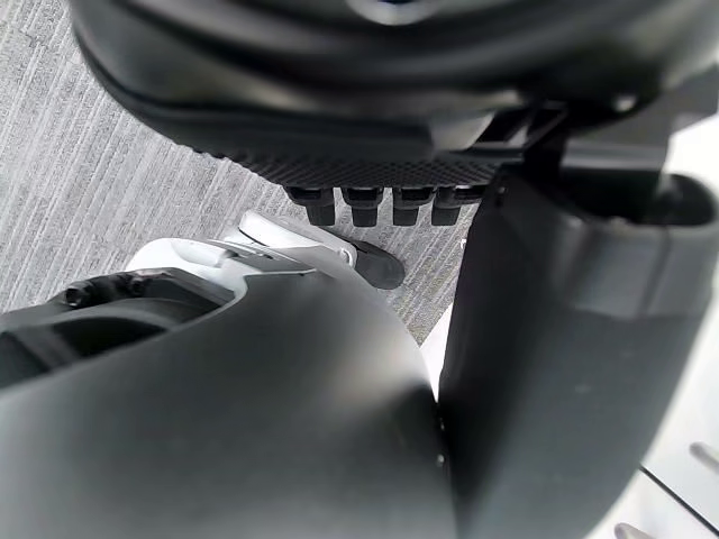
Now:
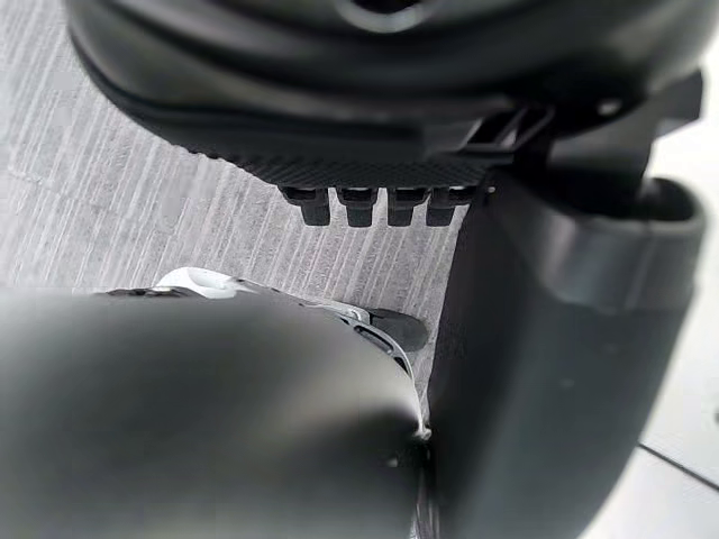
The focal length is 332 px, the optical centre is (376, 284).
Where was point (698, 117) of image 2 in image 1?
moved
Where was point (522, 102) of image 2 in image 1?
on the gripper
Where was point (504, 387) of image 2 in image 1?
on the gripper
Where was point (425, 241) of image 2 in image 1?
hidden
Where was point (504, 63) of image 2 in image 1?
on the gripper
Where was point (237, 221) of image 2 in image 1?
hidden
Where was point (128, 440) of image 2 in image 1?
out of view
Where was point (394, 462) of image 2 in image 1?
on the gripper
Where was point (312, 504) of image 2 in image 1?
out of view
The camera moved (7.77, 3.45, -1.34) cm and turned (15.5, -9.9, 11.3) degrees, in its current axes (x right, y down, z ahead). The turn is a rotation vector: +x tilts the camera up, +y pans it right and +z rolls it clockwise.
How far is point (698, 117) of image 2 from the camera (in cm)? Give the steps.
Match in image 1: it moved, so can't triangulate
Depth ≈ 4.8 cm
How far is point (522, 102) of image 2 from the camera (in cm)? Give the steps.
Match in image 1: it moves with the camera, so can't triangulate
Depth ≈ 4.8 cm
